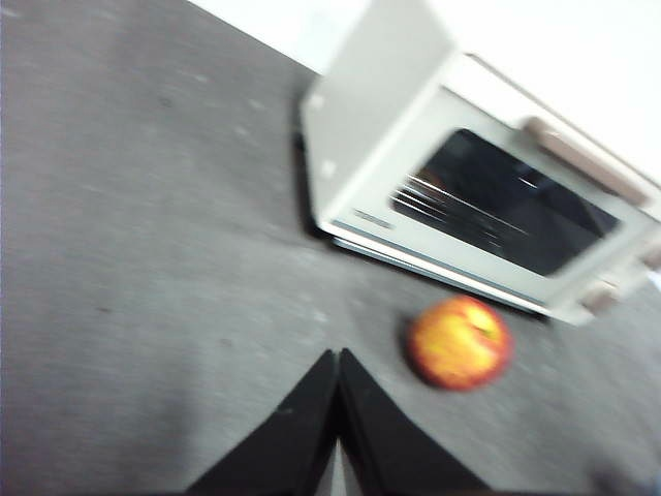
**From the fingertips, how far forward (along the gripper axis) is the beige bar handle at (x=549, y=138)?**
Around 22.8cm to go.

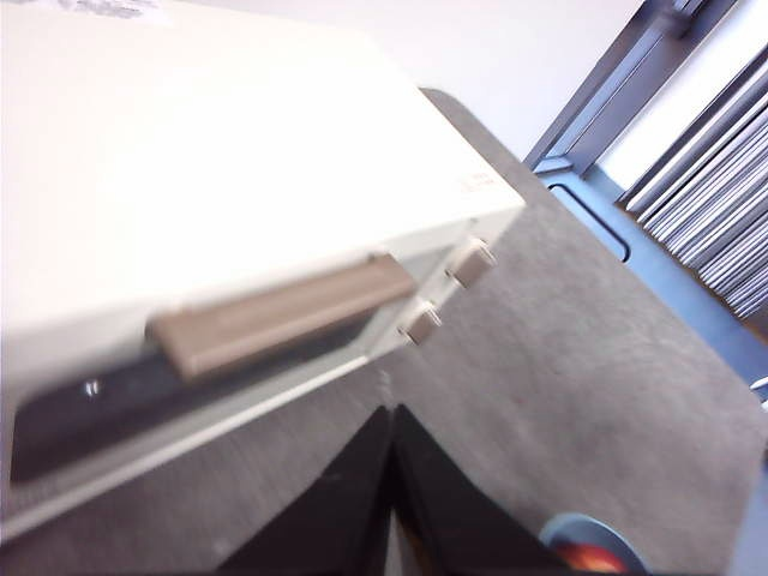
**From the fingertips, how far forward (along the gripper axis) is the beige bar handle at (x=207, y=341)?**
Around 8.1cm to go.

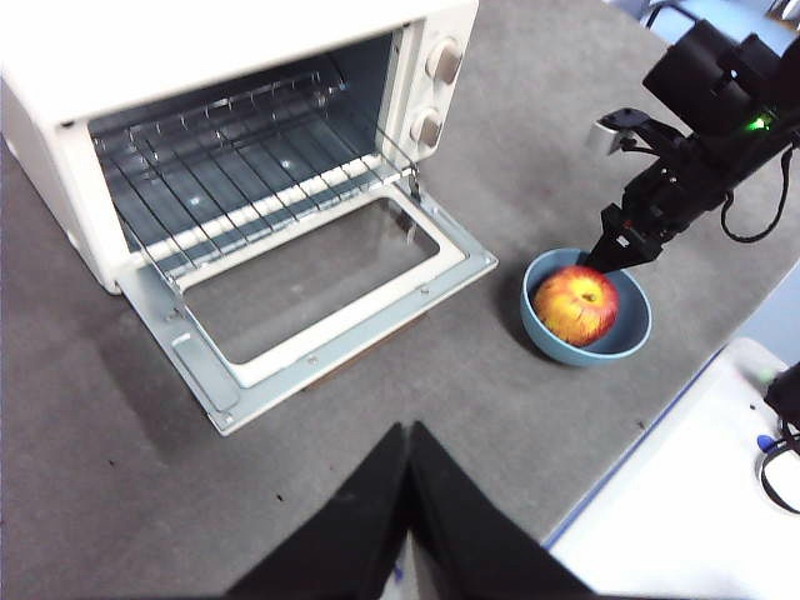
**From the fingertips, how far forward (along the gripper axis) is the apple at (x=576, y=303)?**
Around 36.6cm to go.

